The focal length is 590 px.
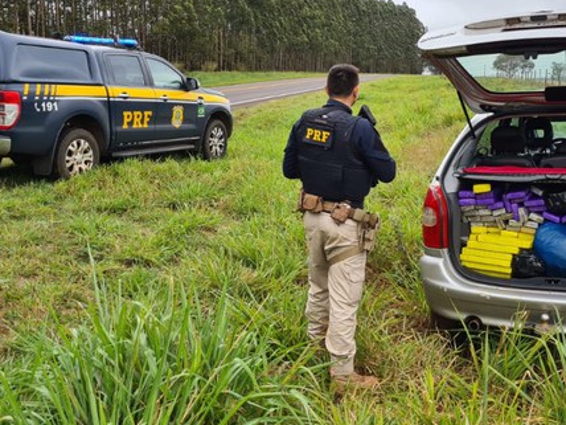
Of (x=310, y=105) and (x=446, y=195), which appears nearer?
(x=446, y=195)

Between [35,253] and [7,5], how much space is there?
108 ft

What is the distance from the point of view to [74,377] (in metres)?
2.19

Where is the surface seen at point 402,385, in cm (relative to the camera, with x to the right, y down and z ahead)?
(56, 81, 271)

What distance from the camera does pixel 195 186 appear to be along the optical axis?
6793mm

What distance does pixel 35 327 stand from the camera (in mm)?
3452

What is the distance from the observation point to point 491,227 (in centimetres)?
320

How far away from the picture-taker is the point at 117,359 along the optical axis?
2.23 m

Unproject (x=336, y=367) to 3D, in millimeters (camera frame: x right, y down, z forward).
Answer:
(256, 727, 2763)

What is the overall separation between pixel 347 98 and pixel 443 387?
1432 mm

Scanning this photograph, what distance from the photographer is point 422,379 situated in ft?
8.76

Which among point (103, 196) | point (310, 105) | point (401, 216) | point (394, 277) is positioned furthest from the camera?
point (310, 105)

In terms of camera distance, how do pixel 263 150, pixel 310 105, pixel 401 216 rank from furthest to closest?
pixel 310 105 → pixel 263 150 → pixel 401 216

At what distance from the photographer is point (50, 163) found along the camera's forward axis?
7081 millimetres

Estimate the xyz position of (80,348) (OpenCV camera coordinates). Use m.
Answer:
(-0.74, 0.50, 2.32)

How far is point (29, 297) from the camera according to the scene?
398cm

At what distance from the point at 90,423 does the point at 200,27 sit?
1550 inches

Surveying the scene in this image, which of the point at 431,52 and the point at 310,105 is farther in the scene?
the point at 310,105

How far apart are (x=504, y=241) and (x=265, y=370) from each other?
1.53 m

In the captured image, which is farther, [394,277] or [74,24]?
[74,24]

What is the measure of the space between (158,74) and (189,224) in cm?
386

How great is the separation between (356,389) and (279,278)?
147 cm

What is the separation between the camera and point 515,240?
310 centimetres
